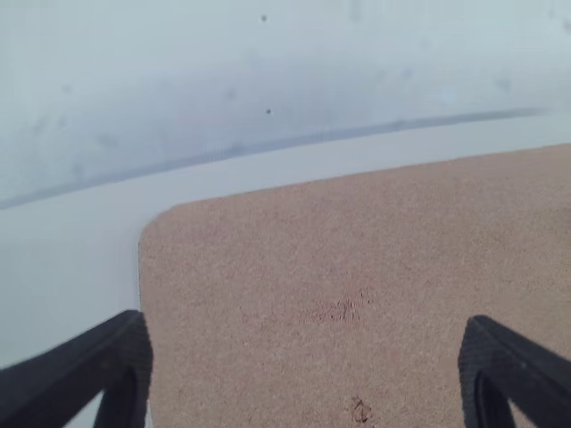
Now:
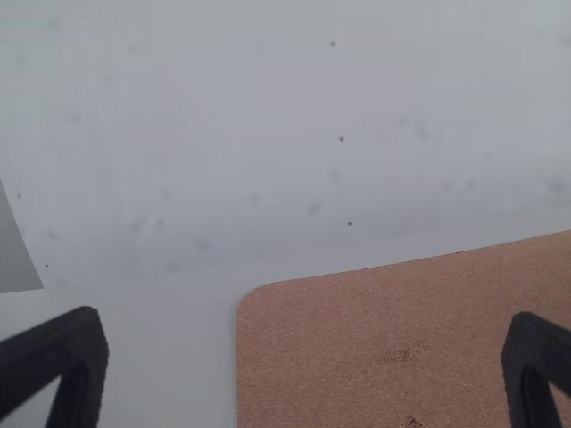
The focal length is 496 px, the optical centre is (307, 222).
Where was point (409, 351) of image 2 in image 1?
[349, 305]
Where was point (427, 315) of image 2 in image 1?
[371, 253]
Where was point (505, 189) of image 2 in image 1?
[446, 77]
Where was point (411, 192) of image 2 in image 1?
[340, 74]
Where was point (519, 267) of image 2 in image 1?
[479, 191]
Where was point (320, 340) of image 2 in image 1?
[240, 287]
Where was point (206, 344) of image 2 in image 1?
[105, 294]
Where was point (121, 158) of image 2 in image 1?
[20, 56]
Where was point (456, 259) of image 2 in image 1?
[402, 176]
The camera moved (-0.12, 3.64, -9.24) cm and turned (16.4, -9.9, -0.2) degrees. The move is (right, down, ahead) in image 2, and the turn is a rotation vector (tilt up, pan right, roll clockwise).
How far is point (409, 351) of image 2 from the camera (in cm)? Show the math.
Same point in image 1: (349, 305)
Lens distortion: too large to triangulate
Depth ~ 36.6 cm
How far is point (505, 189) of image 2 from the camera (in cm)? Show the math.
Same point in image 1: (446, 77)
Lens distortion: too large to triangulate
Depth ~ 82.1 cm
